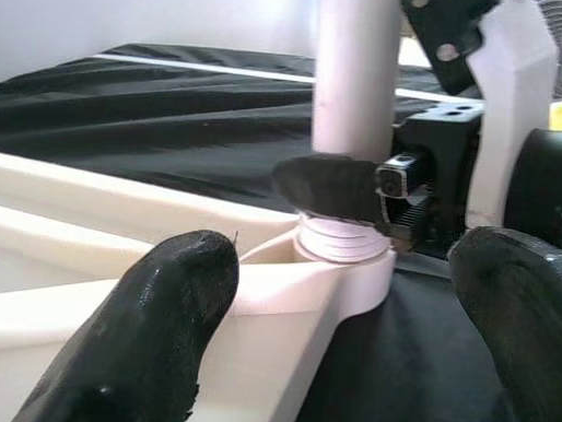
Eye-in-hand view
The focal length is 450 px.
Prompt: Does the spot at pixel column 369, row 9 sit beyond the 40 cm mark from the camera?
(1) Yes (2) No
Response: (2)

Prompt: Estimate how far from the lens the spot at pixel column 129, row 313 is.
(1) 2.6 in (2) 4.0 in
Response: (1)

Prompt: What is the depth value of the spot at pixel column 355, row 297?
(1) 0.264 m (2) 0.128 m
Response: (1)

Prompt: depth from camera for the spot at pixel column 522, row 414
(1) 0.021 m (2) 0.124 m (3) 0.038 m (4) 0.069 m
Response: (4)

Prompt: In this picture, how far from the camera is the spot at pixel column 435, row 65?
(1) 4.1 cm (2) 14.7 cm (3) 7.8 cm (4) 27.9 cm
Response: (2)

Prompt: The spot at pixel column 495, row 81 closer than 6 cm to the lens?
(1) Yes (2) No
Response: (2)

